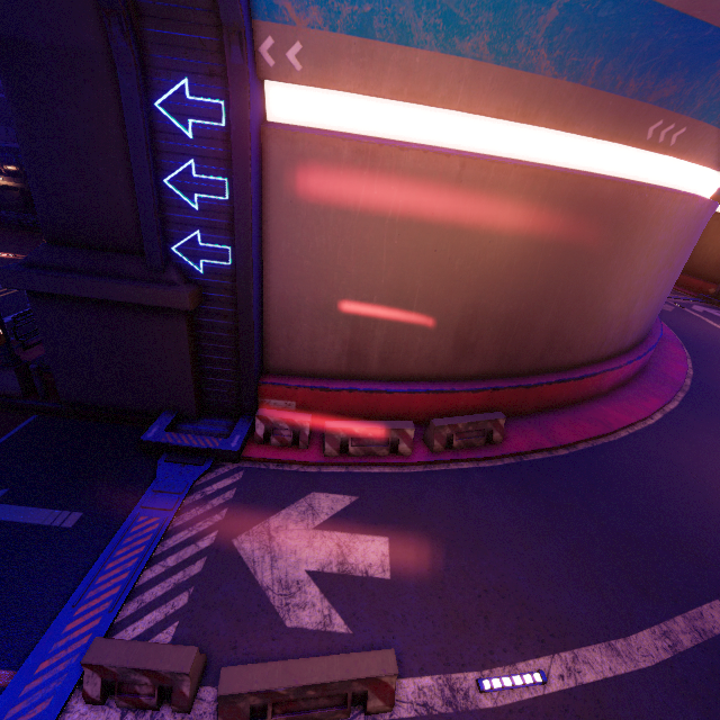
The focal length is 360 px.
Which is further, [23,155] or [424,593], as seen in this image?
[23,155]

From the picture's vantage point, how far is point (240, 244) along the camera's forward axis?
8.27 meters

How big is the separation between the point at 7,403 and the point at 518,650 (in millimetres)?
13888

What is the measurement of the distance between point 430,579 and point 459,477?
3190mm

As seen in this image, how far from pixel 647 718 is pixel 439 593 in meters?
3.47

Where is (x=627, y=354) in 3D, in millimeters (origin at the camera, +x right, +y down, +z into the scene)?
(11701, -222, 15766)

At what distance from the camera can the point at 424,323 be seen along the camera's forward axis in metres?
10.6

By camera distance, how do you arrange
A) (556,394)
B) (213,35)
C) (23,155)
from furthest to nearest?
(556,394) > (23,155) > (213,35)

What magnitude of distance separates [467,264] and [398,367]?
355 centimetres

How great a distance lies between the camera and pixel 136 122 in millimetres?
7227

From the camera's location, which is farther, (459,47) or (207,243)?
(207,243)

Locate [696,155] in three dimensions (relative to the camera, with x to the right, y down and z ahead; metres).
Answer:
(9.85, -5.97, 10.52)

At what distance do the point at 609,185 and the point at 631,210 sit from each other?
5.43 ft

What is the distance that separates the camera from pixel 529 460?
1089 centimetres

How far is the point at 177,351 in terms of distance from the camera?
9414 millimetres

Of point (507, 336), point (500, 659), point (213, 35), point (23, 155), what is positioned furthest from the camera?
point (507, 336)

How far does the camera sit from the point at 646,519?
9.39m

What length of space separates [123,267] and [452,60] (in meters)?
8.50

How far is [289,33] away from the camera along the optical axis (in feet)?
22.1

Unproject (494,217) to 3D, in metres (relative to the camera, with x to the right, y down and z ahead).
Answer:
(3.54, -3.75, 9.48)

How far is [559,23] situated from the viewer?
6.79 metres

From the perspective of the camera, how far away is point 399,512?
8641 millimetres

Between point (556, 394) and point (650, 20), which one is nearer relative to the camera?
point (650, 20)
